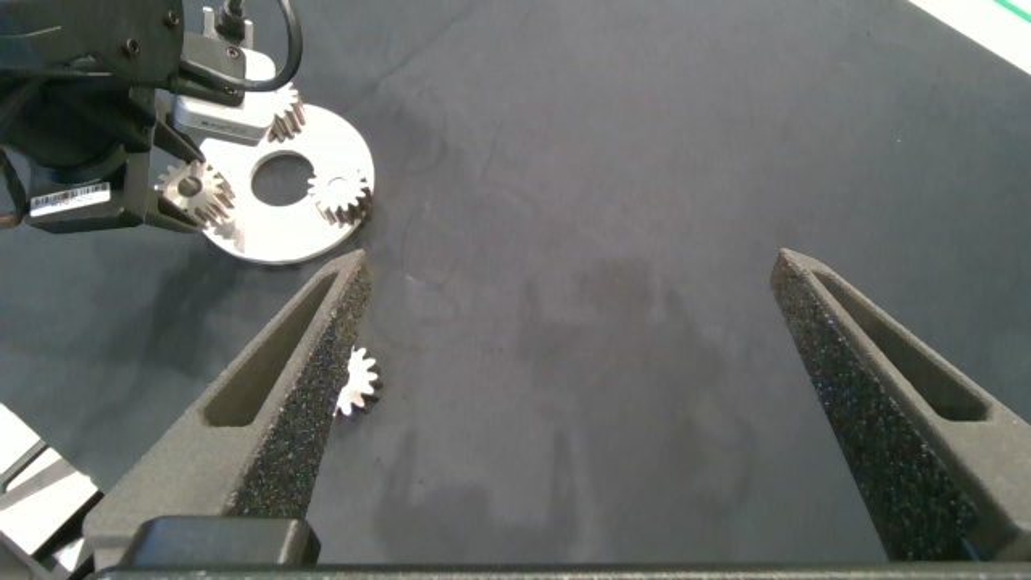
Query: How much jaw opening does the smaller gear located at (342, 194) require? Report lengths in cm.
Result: That'd be about 4 cm.
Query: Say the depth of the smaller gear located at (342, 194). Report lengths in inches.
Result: It's roughly 15 in from the lens.
